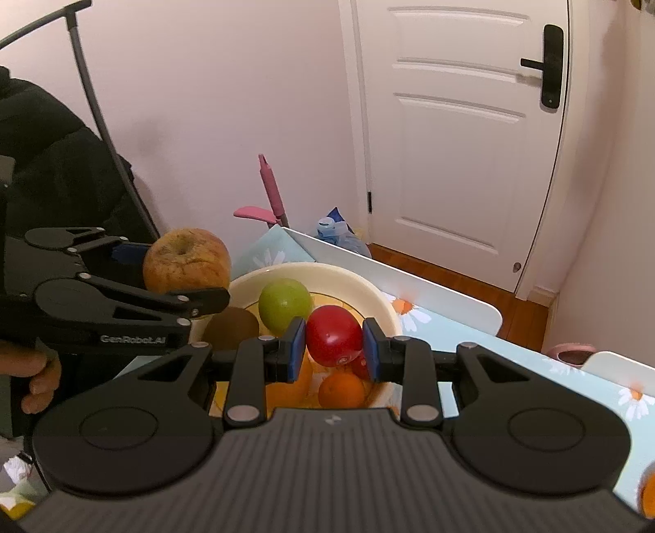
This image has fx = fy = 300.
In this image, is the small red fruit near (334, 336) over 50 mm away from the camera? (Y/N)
Y
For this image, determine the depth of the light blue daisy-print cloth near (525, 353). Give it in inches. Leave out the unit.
9.4
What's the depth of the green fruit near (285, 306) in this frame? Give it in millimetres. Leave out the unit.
268
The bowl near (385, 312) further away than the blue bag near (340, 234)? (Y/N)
N
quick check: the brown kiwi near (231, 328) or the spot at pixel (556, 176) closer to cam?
brown kiwi near (231, 328)
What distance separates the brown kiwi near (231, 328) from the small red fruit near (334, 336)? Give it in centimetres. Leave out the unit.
16.4
